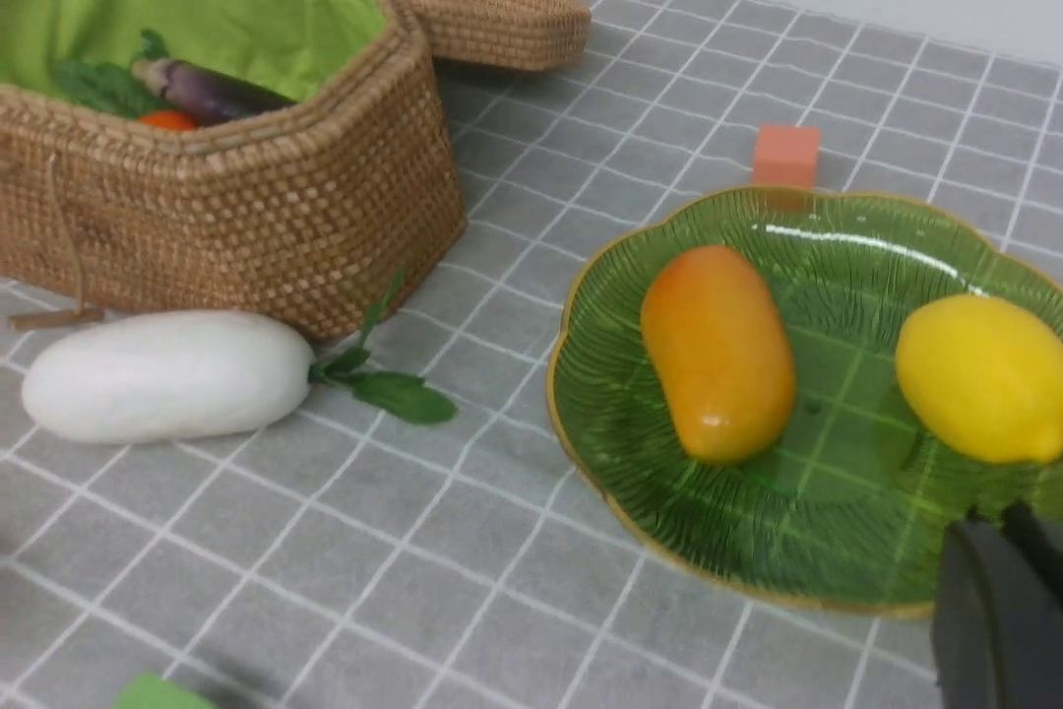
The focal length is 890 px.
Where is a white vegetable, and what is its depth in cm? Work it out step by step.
Pixel: (190, 372)
Edges: (22, 389), (311, 363)
Span in pixels = sqrt((311 - 22)**2 + (389 - 363)**2) = 290 px
Physical span ~ 12.5 cm
Distance from the camera = focal length * physical span / span in pixels = 890 * 12.5 / 290 = 38.4 cm
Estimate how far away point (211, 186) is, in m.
0.374
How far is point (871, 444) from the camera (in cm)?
41.4
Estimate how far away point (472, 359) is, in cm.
45.5
